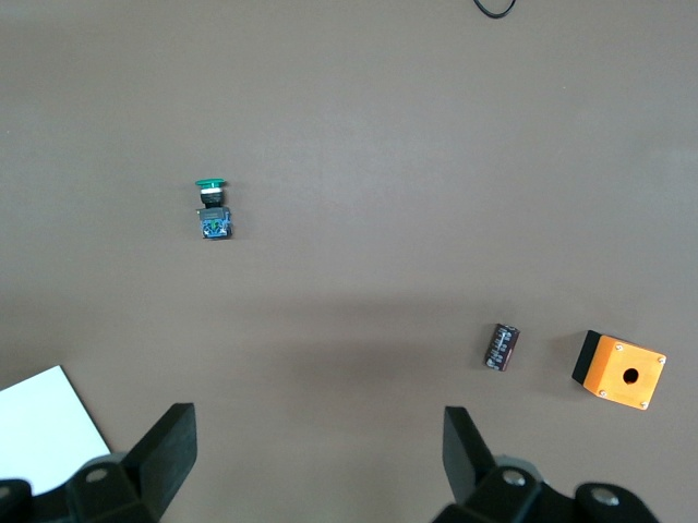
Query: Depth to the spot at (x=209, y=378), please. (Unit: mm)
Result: 615 millimeters
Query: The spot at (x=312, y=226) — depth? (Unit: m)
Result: 0.591 meters
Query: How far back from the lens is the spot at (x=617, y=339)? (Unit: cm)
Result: 60.1 centimeters
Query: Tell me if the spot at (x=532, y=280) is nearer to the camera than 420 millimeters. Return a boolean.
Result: False
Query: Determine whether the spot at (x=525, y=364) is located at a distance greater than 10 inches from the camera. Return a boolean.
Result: True
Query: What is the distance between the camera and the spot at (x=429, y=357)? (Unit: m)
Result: 0.611 meters
